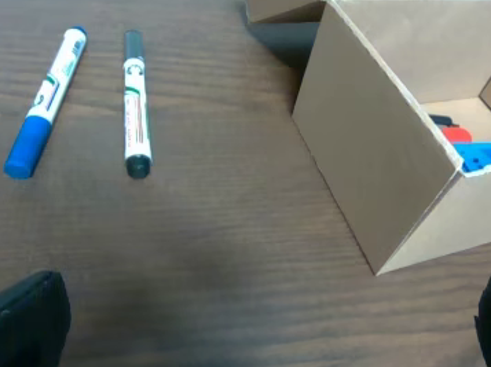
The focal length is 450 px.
The horizontal offset in the image from the tool tip to the marker at <36, 129> is 5.5 inches to the left.
The fingertips would draw even with the marker at <36, 129> after a forward move of 6.7 inches.
From the end effector fingertips to the box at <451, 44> it is 11.6 inches.
